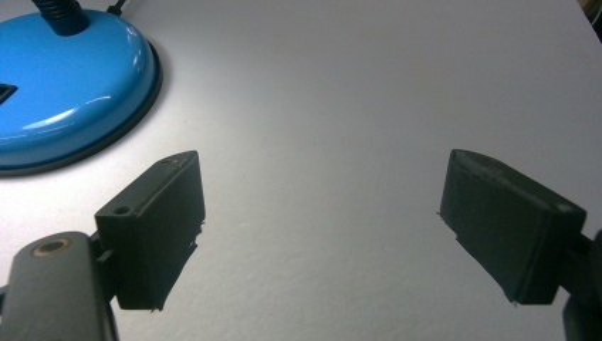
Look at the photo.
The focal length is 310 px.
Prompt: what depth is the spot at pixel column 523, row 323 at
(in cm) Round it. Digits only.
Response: 14

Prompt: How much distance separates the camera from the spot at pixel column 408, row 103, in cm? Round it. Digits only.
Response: 21

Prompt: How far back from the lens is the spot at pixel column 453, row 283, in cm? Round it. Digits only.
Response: 15

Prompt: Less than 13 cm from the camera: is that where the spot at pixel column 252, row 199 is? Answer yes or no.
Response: no

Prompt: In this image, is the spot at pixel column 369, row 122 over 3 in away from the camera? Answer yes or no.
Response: yes

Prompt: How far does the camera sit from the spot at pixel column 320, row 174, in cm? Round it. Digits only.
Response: 18

